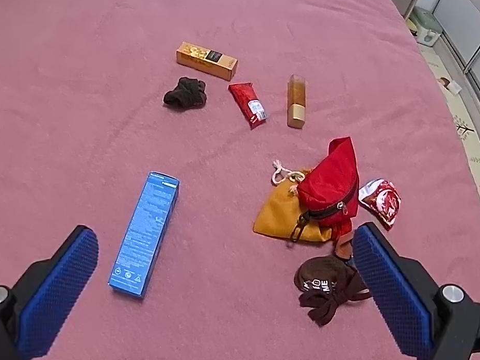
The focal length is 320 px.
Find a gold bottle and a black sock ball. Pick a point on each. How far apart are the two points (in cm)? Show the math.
Gold bottle: at (296, 100), depth ≈ 60.6 cm
Black sock ball: at (184, 94), depth ≈ 56.3 cm
Difference across the image ≈ 21.3 cm
Depth difference = 60.6 - 56.3 = 4.3 cm
Distance = sqrt(difference across the image^2 + depth difference^2) = sqrt(21.3^2 + 4.3^2) = 21.7 cm
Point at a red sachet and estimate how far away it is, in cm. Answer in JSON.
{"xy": [248, 104], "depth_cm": 58.9}
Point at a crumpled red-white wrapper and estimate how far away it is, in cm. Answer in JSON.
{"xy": [380, 200], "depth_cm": 48.8}
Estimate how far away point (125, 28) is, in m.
0.725
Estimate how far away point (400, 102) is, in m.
0.680
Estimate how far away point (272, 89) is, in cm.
64.7
